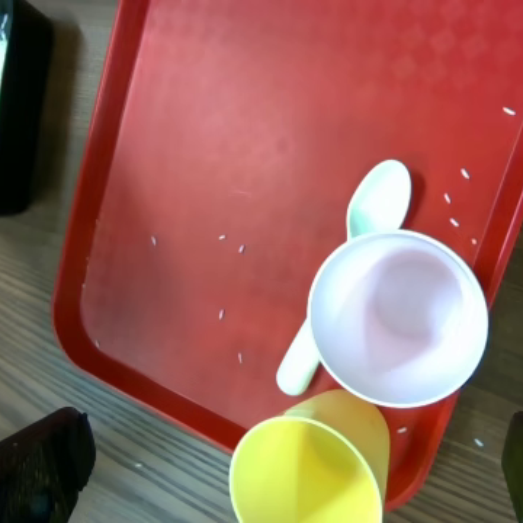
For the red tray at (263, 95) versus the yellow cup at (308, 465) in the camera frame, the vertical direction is up.
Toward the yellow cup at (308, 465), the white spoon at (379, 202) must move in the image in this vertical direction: down.
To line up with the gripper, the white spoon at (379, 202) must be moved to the left in this image.
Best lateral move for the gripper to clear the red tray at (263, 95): right.
